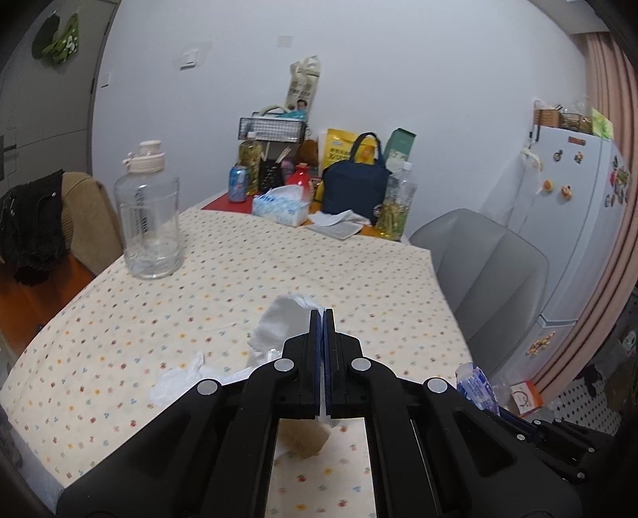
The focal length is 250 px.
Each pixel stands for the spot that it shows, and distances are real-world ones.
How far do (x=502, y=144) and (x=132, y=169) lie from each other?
1433 mm

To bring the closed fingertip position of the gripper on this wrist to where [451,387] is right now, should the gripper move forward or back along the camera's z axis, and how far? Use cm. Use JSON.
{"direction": "back", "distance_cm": 6.8}

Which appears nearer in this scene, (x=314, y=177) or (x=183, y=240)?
(x=183, y=240)

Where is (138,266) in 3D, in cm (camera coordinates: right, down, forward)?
(-31.1, 1.9, 34.1)

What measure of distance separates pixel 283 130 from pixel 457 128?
31.26 inches

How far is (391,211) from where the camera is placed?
26.85 inches

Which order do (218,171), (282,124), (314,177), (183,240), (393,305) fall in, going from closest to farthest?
(393,305) → (183,240) → (282,124) → (314,177) → (218,171)

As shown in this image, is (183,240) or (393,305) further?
(183,240)

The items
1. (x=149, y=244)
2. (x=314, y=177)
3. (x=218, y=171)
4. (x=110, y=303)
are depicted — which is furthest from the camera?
(x=218, y=171)

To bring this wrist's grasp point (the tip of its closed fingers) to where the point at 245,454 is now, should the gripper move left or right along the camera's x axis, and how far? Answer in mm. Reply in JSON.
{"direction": "left", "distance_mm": 17}

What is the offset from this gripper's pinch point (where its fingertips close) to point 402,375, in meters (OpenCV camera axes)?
(0.112, 0.127, 0.158)

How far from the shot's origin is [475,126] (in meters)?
0.879

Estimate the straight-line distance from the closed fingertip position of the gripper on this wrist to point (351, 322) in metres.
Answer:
0.252

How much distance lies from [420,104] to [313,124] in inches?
19.26

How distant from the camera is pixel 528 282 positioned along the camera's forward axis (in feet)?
1.470

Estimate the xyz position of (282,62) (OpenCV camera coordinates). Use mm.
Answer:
(-160, -841, 820)

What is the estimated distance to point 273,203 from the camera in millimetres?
638

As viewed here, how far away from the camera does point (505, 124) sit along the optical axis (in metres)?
0.837

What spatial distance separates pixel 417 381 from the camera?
0.919 feet

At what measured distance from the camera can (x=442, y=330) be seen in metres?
0.379

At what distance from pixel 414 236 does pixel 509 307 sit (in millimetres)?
372

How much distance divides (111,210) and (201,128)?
0.702 m

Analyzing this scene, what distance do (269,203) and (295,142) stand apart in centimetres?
38.7

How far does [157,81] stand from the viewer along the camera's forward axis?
0.834 m

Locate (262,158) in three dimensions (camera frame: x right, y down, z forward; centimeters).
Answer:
(-21.6, -37.3, 87.8)

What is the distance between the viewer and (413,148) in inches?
38.11

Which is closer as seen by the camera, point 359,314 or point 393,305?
point 359,314
